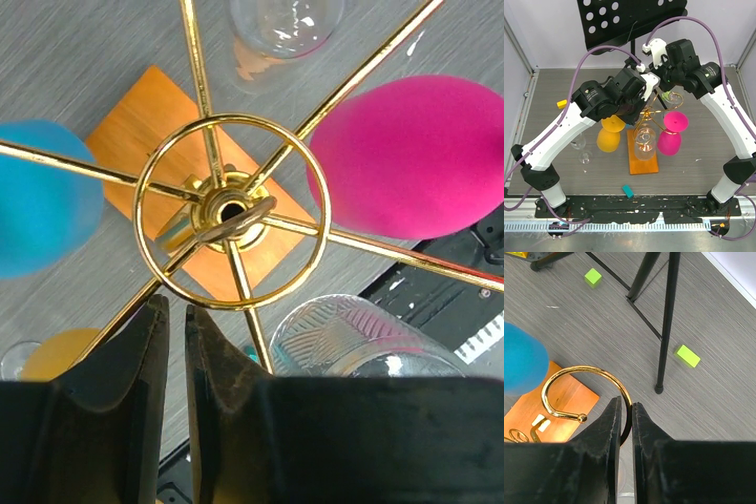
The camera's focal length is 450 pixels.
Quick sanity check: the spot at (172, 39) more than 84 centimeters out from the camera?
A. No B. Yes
A.
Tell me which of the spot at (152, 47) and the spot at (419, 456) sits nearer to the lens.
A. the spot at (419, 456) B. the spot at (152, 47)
A.
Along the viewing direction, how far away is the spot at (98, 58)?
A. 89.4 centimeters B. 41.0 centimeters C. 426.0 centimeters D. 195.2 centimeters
B.
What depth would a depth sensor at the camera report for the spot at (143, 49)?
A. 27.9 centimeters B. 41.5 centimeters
B.
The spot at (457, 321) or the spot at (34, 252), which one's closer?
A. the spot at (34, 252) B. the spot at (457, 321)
A.
